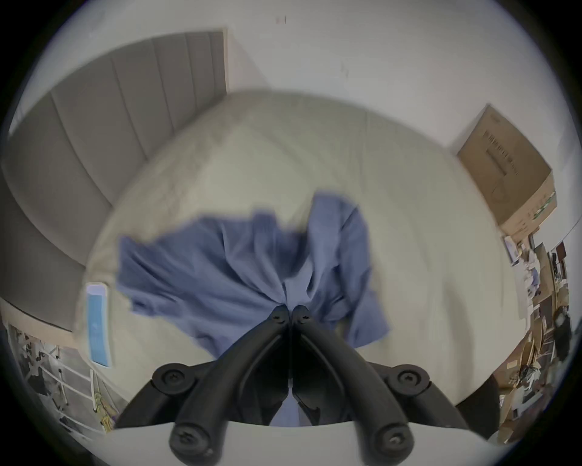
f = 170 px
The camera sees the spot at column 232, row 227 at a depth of 27.7 centimetres.
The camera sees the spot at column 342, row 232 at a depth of 28.7 centimetres.
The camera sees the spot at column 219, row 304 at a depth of 21.1 centimetres.
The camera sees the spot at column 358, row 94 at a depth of 64.8 centimetres.
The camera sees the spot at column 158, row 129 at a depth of 33.9 centimetres.
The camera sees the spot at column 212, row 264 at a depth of 23.4 centimetres.
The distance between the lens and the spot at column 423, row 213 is 36.4 centimetres.
